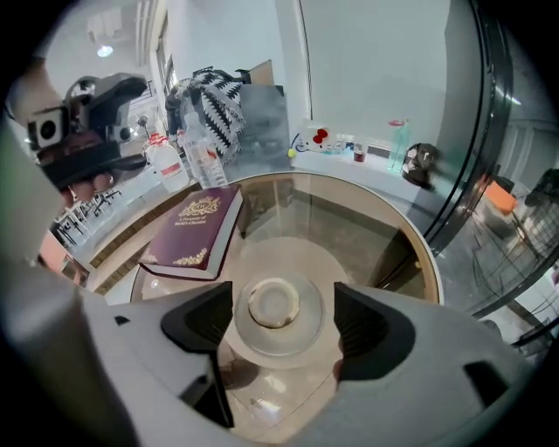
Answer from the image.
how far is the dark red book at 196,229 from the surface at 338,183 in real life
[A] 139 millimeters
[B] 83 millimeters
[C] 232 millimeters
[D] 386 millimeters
[D]
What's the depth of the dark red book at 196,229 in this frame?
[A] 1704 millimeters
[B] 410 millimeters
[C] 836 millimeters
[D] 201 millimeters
[D]
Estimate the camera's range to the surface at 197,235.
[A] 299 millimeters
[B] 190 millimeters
[B]
